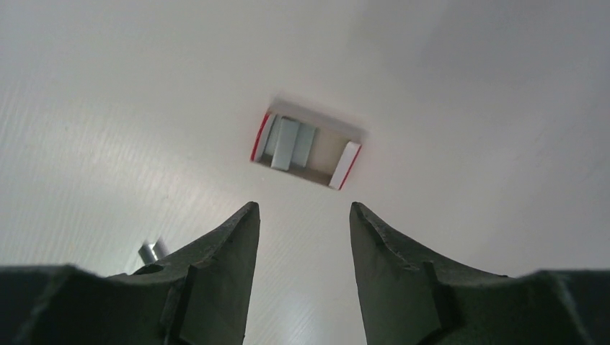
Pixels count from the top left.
What depth would a depth sensor at the camera report for the spot at (110,53) (inches)? Number only. Answer: 7.6
What depth would a depth sensor at the camera report for the spot at (233,235) (inches)? Number only. Answer: 3.9
What depth would a depth sensor at the camera report for the spot at (505,186) (inches)? Number only. Answer: 9.4
What depth would a depth sensor at the camera report for the spot at (435,50) (inches)? Number only. Answer: 7.8
